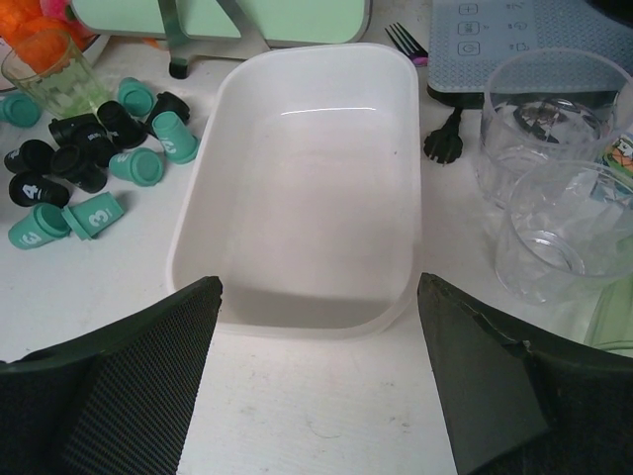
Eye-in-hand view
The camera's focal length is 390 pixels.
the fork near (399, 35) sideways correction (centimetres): 8.9 right
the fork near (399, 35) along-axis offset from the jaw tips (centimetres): 34.3
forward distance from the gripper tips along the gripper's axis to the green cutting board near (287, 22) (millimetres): 295
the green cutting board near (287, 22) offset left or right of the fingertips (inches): 0.9 left
